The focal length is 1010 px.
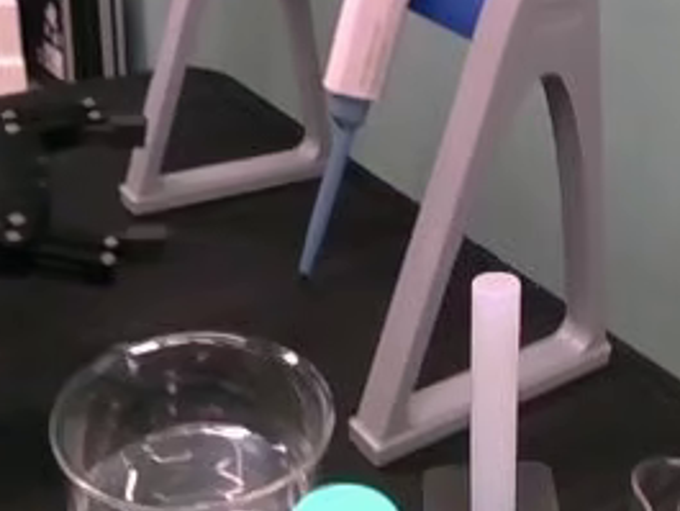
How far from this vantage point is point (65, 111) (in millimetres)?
525

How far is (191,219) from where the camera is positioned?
702mm

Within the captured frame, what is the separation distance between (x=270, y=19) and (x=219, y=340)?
106.0 centimetres

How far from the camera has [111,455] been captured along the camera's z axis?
0.40m

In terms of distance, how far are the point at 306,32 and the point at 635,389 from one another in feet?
1.10

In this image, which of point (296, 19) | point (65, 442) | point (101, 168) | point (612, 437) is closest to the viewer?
point (65, 442)

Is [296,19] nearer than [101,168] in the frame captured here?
Yes

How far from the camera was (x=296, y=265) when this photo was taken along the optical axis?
657 millimetres

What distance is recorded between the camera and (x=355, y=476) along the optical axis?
50.2 cm

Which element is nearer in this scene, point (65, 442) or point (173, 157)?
point (65, 442)

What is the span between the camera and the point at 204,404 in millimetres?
409

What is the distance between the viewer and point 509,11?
0.42 meters

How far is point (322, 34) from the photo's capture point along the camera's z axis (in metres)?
1.23

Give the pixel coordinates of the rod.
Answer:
(493,381)

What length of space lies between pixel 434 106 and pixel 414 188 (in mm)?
110

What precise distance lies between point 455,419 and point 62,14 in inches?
53.76

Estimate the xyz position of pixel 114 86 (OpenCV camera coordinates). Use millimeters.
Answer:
(-197, -150, 894)

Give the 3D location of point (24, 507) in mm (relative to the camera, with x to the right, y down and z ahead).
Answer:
(-140, 111, 480)
